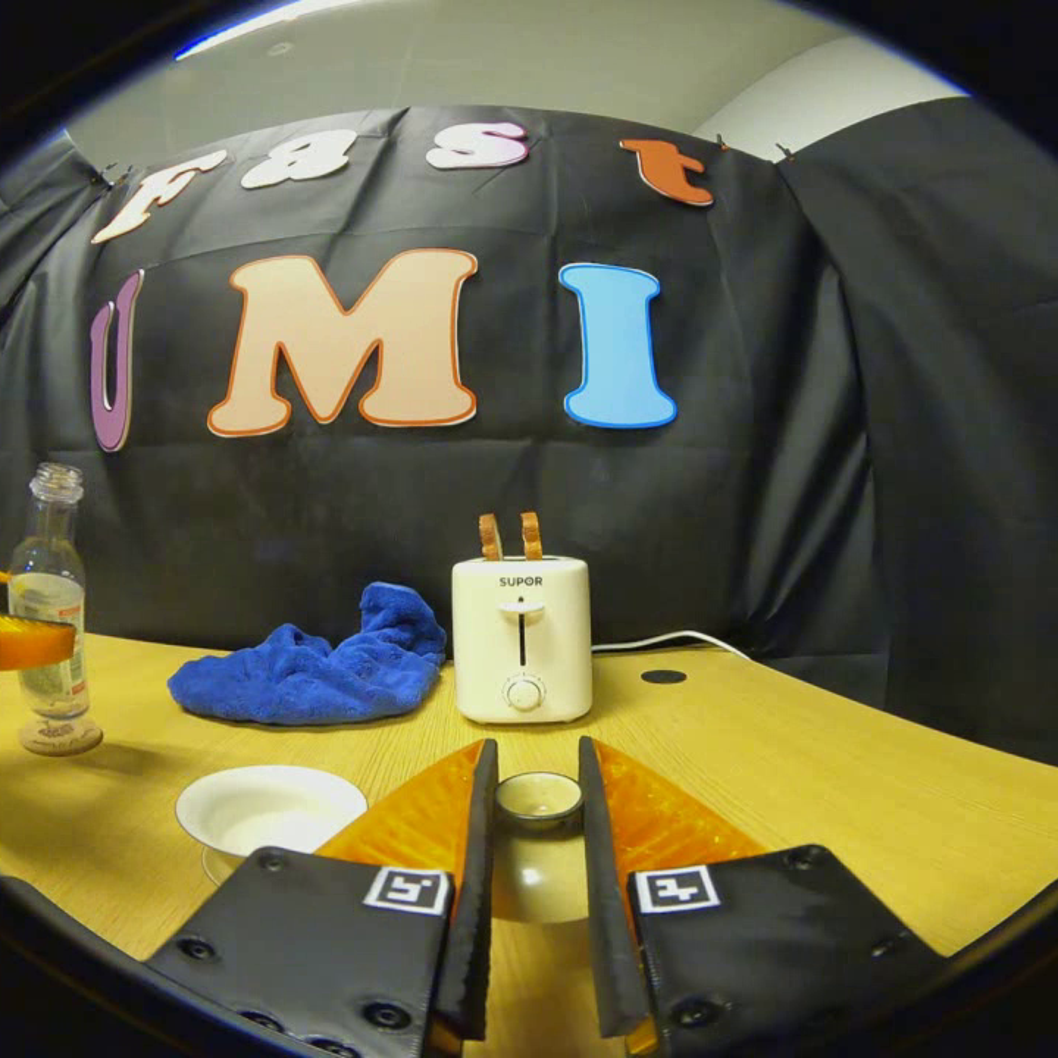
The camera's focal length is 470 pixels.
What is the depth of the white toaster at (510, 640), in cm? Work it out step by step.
Real size ≈ 12.7 cm
Edge pixels: (453, 643), (590, 637)
Size in pixels = √((590 - 453)² + (643 - 637)²) = 137 px
Depth = focal length · real size / size in pixels = 470 · 12.7 / 137 = 43.6 cm
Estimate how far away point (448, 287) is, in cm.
59.5
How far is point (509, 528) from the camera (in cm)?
65.0
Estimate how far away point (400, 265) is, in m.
0.578
